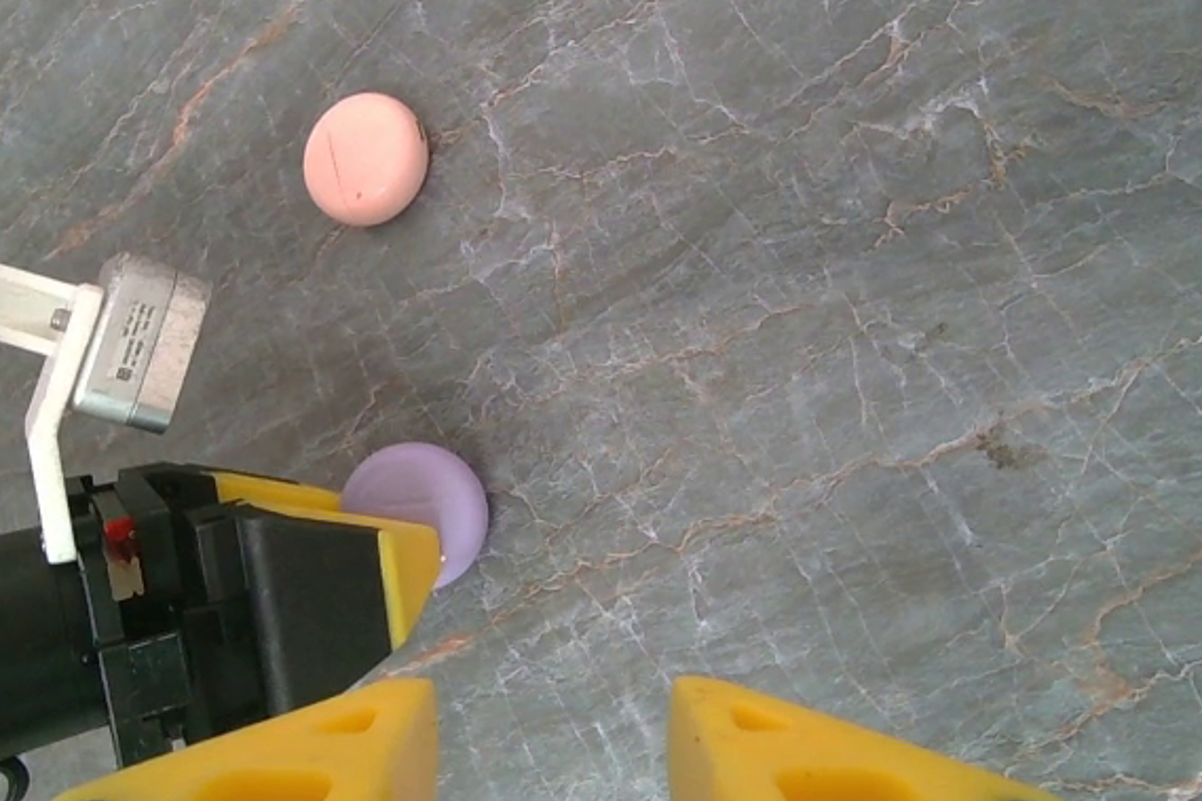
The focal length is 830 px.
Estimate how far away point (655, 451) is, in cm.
26.4
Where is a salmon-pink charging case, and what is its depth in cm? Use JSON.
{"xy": [364, 165], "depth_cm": 29.8}
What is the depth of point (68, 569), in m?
0.20
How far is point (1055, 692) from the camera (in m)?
0.21
